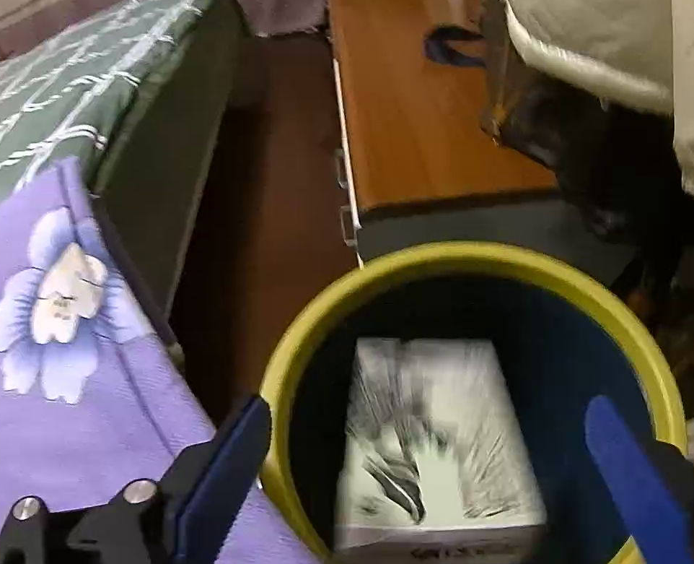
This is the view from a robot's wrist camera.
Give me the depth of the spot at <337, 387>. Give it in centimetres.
28.2
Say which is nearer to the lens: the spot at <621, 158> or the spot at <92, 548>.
spot at <92, 548>
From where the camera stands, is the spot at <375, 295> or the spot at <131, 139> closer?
spot at <375, 295>
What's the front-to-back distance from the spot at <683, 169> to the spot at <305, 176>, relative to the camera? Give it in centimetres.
136.0
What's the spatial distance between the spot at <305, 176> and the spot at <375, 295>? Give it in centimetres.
133.9
